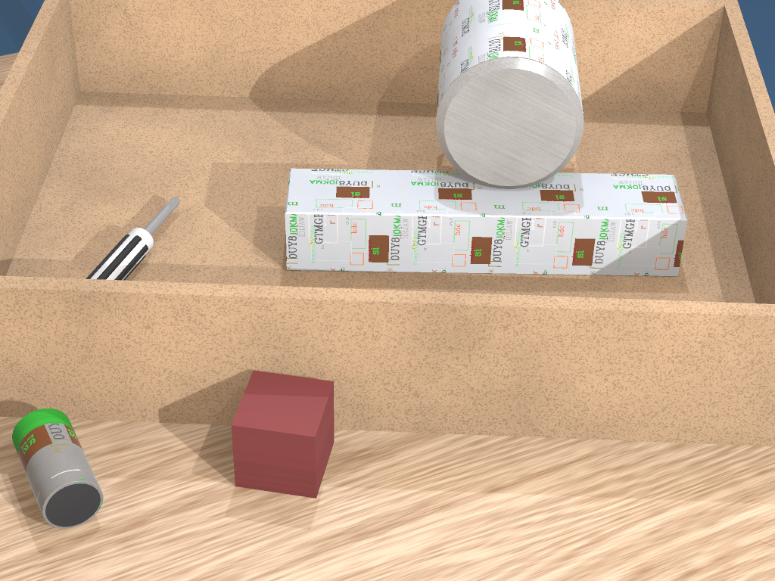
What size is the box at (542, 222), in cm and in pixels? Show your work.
Physical span ≈ 20.2 cm
Edge pixels: (285, 219), (685, 225)
Span in the image = sqrt((685 - 285)^2 + (225 - 219)^2) = 400 px
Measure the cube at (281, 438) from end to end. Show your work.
Physical span ≈ 5.1 cm
Edge pixels: (274, 492), (291, 375)
Span in the image = sqrt((291 - 274)^2 + (492 - 375)^2) = 118 px
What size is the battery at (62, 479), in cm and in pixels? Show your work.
Physical span ≈ 5.5 cm
Edge pixels: (34, 410), (80, 524)
Span in the image = sqrt((80 - 34)^2 + (524 - 410)^2) = 123 px
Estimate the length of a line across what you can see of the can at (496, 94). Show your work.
Physical span ≈ 7.1 cm
Edge pixels: (437, 94), (580, 94)
Span in the image = 580 - 437 = 143 px
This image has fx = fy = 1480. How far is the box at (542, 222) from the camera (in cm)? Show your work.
Depth = focal length * physical span / span in the image = 1480 * 20.2 / 400 = 74.7 cm
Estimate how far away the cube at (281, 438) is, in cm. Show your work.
Depth = focal length * physical span / span in the image = 1480 * 5.1 / 118 = 64.0 cm
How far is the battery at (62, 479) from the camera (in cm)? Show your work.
Depth = focal length * physical span / span in the image = 1480 * 5.5 / 123 = 66.2 cm
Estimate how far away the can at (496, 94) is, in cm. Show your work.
Depth = focal length * physical span / span in the image = 1480 * 7.1 / 143 = 73.5 cm
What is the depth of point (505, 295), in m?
0.636
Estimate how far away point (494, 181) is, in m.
0.759
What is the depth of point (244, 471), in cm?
64.1
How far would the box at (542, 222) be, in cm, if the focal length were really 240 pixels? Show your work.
Depth = focal length * physical span / span in the image = 240 * 20.2 / 400 = 12.1 cm
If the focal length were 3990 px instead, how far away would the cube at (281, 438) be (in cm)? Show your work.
Depth = focal length * physical span / span in the image = 3990 * 5.1 / 118 = 172.4 cm
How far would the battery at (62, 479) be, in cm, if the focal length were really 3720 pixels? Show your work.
Depth = focal length * physical span / span in the image = 3720 * 5.5 / 123 = 166.3 cm
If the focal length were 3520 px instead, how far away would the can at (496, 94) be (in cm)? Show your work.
Depth = focal length * physical span / span in the image = 3520 * 7.1 / 143 = 174.8 cm
